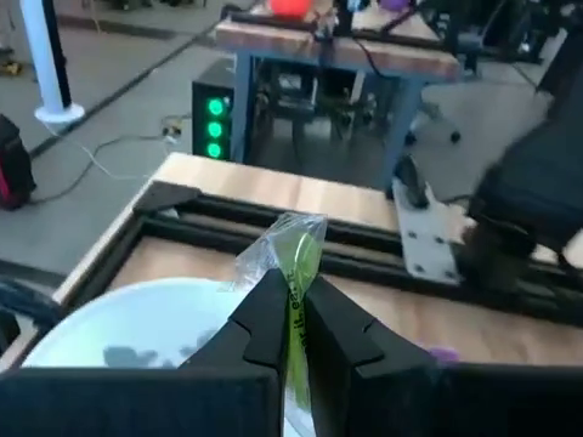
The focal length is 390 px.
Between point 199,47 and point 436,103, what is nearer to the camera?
point 436,103

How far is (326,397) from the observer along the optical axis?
0.074 meters

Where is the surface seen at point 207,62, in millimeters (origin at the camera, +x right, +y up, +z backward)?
(-766, 1408, -3502)

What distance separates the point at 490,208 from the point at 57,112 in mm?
2699

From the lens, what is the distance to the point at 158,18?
450.3 cm

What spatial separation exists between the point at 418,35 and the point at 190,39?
10.723 feet

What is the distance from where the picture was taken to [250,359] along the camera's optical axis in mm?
59

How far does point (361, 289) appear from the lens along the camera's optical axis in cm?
40.4

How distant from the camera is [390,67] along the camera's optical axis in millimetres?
1256

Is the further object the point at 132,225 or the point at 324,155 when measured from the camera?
the point at 324,155

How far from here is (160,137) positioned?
2.342 m

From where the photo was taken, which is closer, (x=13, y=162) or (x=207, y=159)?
(x=207, y=159)

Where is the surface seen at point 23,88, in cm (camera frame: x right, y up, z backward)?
(-192.5, 94.0, -265.8)

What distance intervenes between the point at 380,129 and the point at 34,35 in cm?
210.2

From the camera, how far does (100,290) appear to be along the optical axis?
344mm

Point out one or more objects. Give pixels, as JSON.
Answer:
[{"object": "small green clear-wrapped sweet", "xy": [293, 257]}]

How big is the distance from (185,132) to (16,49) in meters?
2.039

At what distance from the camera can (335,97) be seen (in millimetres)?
2494
